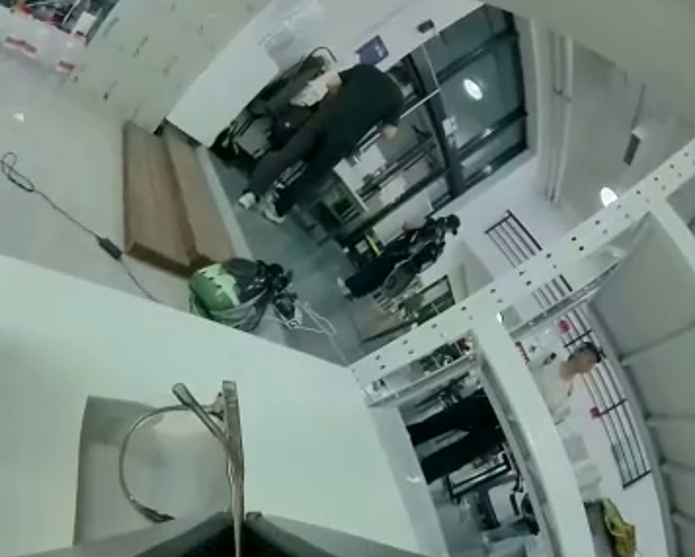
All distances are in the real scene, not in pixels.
- How far is the spot at (137, 204) located from the spot at (367, 452)?
- 175.2 cm
- At what distance from the camera does the spot at (137, 204) appear?
- 144.8 cm
- How far is the spot at (428, 514) to the spot at (161, 378)?
- 100.5 cm
- I'm trying to tell which is farther from the camera, the spot at (451, 171) or the spot at (307, 477).
- the spot at (451, 171)
